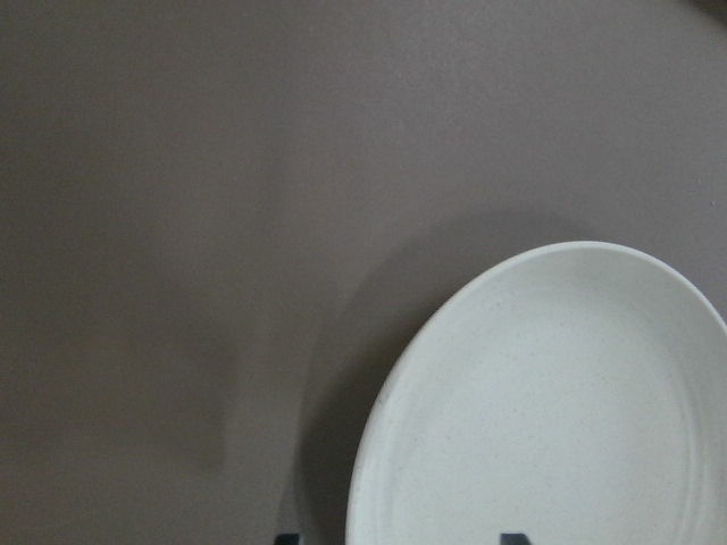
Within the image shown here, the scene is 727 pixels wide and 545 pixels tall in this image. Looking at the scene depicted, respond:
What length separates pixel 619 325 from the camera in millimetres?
235

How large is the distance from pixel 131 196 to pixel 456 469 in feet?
0.513

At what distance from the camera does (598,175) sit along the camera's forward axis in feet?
0.793

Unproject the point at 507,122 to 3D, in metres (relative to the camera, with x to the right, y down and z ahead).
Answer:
(0.061, -0.066, 0.225)

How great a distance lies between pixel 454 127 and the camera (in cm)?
21.7

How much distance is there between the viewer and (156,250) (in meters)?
0.177

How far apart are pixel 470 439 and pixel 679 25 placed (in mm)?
227

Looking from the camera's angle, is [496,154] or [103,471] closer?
[103,471]

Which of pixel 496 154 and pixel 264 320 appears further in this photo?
pixel 496 154

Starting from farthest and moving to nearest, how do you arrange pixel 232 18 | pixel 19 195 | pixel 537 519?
pixel 537 519, pixel 232 18, pixel 19 195

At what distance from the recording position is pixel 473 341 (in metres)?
0.208

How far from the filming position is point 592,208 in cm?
24.0

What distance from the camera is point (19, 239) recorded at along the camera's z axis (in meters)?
0.163

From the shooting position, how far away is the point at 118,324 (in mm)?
172

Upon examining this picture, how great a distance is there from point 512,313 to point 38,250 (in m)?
0.172

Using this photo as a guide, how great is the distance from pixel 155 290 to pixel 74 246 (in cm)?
2.8

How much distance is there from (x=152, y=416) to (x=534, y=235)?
16.6 cm

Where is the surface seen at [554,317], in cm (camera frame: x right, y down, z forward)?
(8.1, 1.8, 22.5)

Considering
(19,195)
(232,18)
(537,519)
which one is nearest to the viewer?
(19,195)

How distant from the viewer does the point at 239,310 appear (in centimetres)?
18.6

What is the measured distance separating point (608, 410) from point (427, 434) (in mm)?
92

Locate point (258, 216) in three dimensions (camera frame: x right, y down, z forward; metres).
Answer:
(-0.038, -0.021, 0.188)
